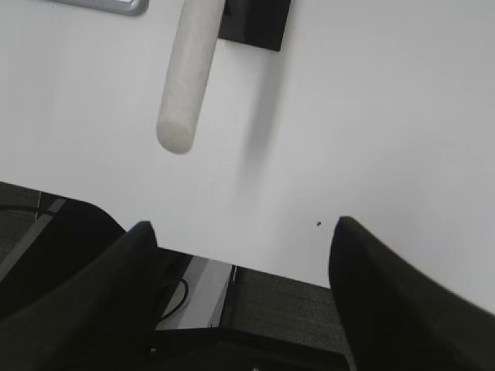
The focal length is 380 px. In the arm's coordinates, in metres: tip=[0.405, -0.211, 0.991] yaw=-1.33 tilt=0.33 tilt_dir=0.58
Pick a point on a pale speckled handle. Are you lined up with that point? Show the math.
Pale speckled handle: at (196, 36)
Where the gripper would land: (267, 171)
Error right in the image ≈ -0.028 m
Error up in the image ≈ 0.080 m
Image right, in the arm's axes = (cos(yaw), sin(yaw)) = (cos(-1.33), sin(-1.33)) = (0.238, -0.971)
Image up, in the arm's axes = (-sin(yaw), cos(yaw)) = (0.971, 0.238)
Move = error right · image right + error up · image up = -0.028 · (0.238, -0.971) + 0.080 · (0.971, 0.238) = (0.071, 0.046) m
New position = tip + move = (0.405, -0.211) + (0.071, 0.046) = (0.476, -0.165) m
Length of the move = √(0.071² + 0.046²) = 0.085 m
Lined up (within 0.02 m)? 0.085 ≥ 0.02, so no
